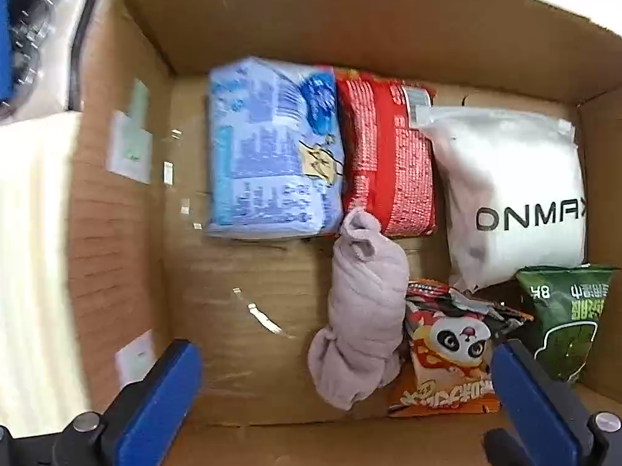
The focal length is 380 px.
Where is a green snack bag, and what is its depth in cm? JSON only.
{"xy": [570, 313], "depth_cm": 21.7}
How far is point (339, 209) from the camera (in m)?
0.235
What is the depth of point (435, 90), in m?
0.260
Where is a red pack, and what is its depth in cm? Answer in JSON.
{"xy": [390, 158], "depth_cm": 23.8}
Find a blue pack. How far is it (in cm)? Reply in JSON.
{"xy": [272, 150], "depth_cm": 21.4}
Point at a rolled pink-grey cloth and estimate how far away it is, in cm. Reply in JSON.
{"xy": [362, 313], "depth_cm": 23.5}
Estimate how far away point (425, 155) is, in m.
0.246
